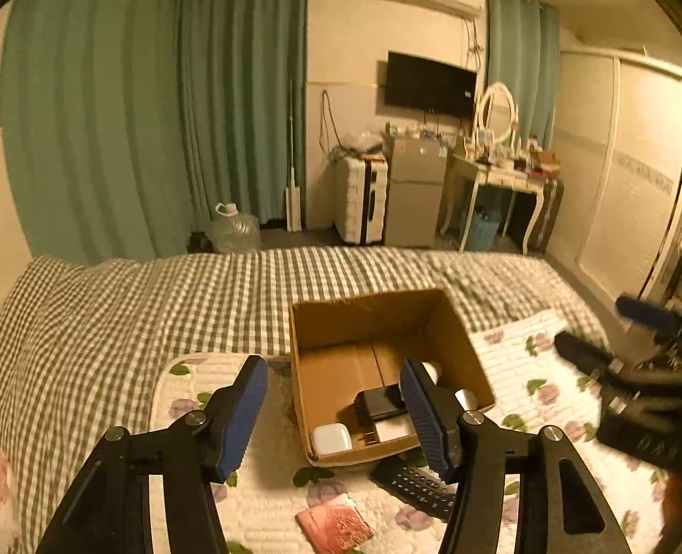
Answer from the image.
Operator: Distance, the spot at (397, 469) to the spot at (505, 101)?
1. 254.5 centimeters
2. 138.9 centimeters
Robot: 1. 254.5 centimeters
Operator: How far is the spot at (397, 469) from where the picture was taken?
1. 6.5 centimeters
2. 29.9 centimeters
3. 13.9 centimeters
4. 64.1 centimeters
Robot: 2. 29.9 centimeters
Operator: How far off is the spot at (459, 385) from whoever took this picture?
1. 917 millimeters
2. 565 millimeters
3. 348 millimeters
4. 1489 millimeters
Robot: 3. 348 millimeters
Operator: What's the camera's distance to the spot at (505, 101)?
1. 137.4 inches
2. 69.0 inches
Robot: 2. 69.0 inches
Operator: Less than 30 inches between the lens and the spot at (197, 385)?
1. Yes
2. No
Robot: 1. Yes
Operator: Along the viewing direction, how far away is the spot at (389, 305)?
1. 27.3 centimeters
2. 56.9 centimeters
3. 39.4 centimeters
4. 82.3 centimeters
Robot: 3. 39.4 centimeters
